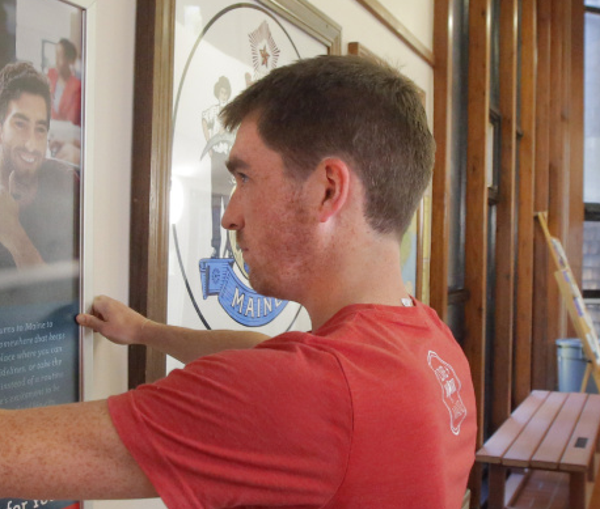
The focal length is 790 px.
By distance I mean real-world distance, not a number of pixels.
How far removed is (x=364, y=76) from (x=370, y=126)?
8 centimetres

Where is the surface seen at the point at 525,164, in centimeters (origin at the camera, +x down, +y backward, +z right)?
(-80, -744, 202)

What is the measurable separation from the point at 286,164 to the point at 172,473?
534mm

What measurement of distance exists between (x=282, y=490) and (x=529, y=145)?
697cm

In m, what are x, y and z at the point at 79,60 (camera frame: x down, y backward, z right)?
(-0.37, -1.49, -0.42)

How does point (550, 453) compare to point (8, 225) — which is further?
point (550, 453)

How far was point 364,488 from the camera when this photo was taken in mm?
940

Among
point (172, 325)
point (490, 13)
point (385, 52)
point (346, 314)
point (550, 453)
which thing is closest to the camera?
point (346, 314)

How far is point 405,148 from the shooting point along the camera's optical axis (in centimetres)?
124

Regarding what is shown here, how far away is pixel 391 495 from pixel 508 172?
5.91m

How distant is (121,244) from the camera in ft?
5.58

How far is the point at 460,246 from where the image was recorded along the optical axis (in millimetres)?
5303

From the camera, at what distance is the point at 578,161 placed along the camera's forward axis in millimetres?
9255

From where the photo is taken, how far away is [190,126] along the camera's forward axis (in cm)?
196

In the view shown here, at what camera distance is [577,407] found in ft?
20.6

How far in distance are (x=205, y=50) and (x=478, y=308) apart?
3841 millimetres

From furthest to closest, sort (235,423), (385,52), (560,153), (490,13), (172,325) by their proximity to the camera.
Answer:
(560,153) > (490,13) > (385,52) > (172,325) > (235,423)

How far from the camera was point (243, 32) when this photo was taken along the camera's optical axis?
86.2 inches

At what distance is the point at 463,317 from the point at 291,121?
4.40 m

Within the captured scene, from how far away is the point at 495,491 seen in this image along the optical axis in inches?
202

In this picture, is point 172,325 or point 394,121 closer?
point 394,121

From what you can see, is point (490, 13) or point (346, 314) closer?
point (346, 314)

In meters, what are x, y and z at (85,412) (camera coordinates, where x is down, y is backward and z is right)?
(0.18, -0.87, -0.25)
